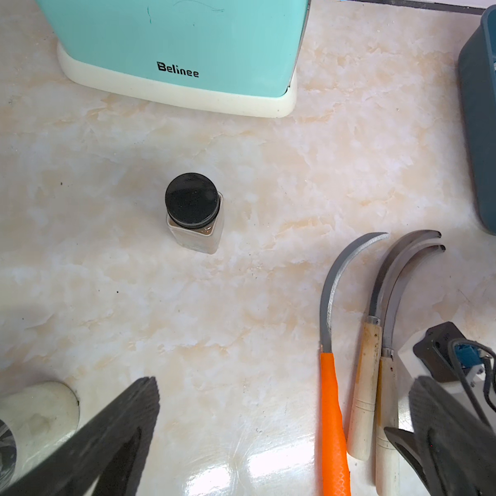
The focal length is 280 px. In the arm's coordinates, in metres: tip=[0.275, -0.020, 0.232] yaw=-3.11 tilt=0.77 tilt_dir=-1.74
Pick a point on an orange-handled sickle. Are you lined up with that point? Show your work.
Orange-handled sickle: at (330, 385)
Where the gripper would land if lowered straight down: (244, 346)
Offset right in the image ≈ 0.092 m
Offset up in the image ≈ -0.039 m
Image right, in the arm's axes = (cos(yaw), sin(yaw)) = (cos(-3.11), sin(-3.11)) = (-1.000, -0.032)
Image up, in the arm's axes = (-sin(yaw), cos(yaw)) = (0.032, -1.000)
Move = offset right × image right + offset up × image up = 0.092 × (-1.000, -0.032) + (-0.039) × (0.032, -1.000) = (-0.093, 0.036) m
Goal = tip + move = (0.275, -0.020) + (-0.093, 0.036) = (0.182, 0.016) m
Length of the move = √((-0.093)² + 0.036²) = 0.100 m
Lined up (within 0.02 m)? 0.100 ≥ 0.02, so no
